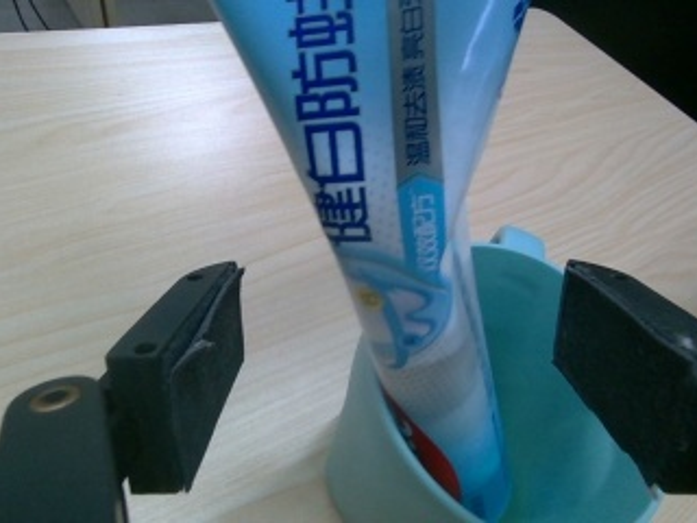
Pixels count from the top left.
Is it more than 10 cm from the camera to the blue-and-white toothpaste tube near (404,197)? No.
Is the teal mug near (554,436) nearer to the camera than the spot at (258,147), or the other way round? teal mug near (554,436)
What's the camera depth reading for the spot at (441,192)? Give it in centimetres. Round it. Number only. 8
